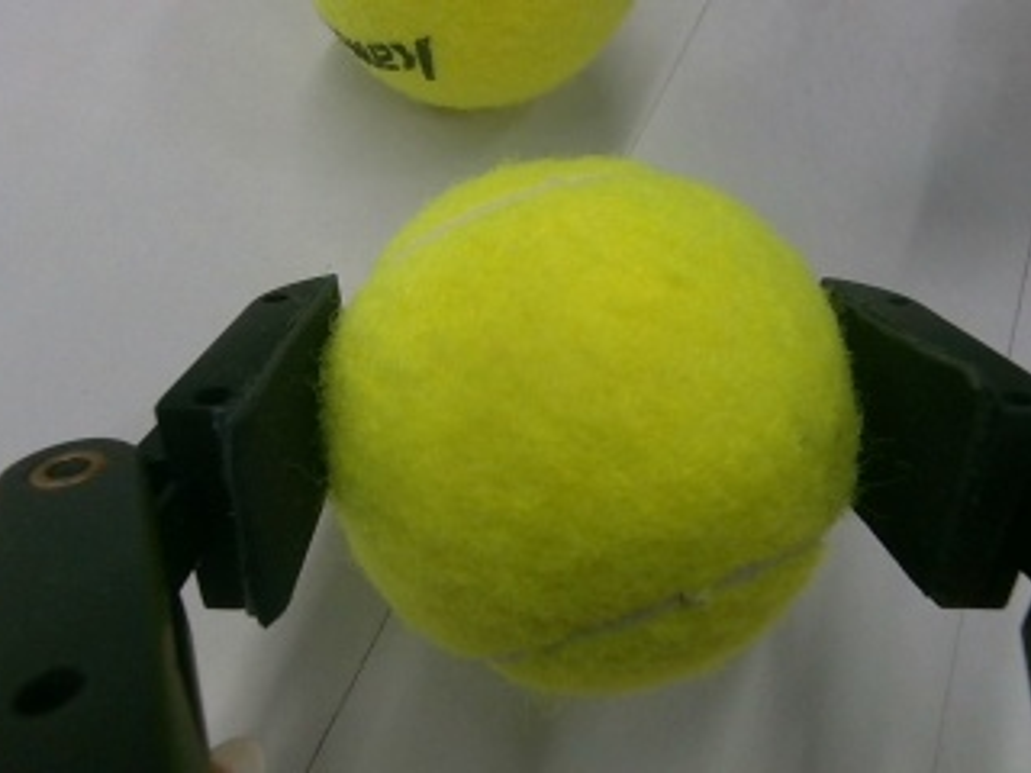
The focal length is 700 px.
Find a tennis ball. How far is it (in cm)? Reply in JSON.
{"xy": [591, 417], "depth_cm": 5.8}
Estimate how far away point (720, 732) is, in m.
0.110
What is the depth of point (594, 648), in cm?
6.2
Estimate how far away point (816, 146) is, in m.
0.163
